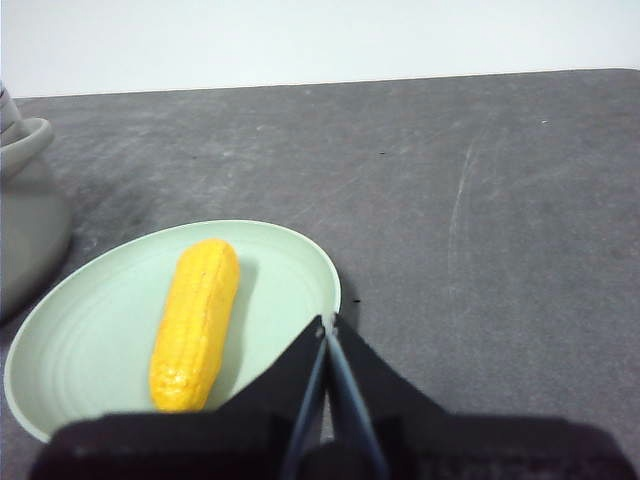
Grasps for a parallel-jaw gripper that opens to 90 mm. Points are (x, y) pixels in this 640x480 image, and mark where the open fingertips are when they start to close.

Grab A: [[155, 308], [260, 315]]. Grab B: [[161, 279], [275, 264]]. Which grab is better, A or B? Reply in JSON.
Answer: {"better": "A", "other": "off_balance"}

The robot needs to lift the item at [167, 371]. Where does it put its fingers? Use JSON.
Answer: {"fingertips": [[154, 329], [254, 320]]}

